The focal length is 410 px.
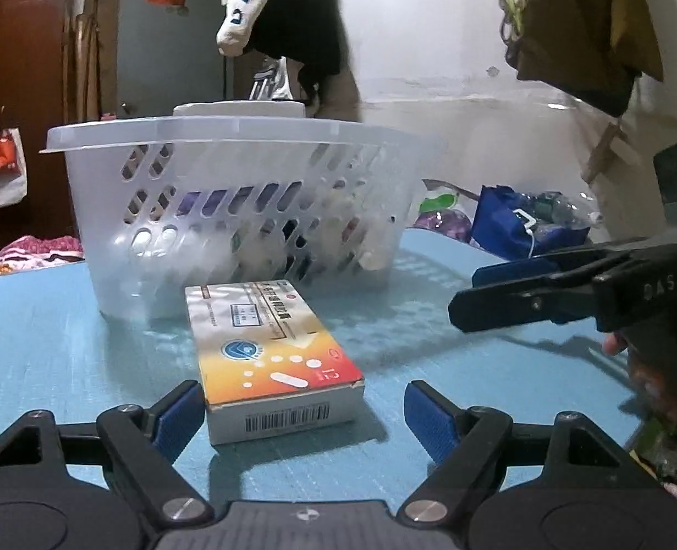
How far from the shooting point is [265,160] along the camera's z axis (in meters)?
0.24

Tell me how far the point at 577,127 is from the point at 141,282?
0.86 metres

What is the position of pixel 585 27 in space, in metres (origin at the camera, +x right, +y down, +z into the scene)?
(0.410, -0.404, 0.487)

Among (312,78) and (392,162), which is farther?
(312,78)

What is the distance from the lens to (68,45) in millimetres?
1729

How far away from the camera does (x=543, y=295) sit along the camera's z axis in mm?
154

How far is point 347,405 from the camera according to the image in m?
0.17

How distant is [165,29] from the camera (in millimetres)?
2122

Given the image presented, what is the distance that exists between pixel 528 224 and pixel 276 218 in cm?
64.3

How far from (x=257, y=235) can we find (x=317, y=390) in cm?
13.5

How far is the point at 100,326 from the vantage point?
23.5 centimetres

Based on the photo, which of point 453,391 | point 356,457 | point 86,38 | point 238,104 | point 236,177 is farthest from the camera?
point 86,38

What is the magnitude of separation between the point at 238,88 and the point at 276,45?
4.697 feet

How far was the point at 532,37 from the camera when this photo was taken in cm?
53.1

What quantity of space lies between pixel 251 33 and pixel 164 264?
1.22 meters

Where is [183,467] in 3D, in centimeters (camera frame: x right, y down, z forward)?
(-6.0, 7.5, 14.0)

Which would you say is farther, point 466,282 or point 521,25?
point 521,25

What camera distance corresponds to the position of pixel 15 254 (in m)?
0.94

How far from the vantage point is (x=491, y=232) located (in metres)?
0.81

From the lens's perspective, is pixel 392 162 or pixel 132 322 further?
pixel 392 162

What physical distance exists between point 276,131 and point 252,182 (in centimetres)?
3.6

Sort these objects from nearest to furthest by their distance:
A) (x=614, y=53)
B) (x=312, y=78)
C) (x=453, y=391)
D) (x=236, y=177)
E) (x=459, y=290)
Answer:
1. (x=453, y=391)
2. (x=236, y=177)
3. (x=459, y=290)
4. (x=614, y=53)
5. (x=312, y=78)

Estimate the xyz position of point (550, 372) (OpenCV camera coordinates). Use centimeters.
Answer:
(13.6, 5.9, 23.2)
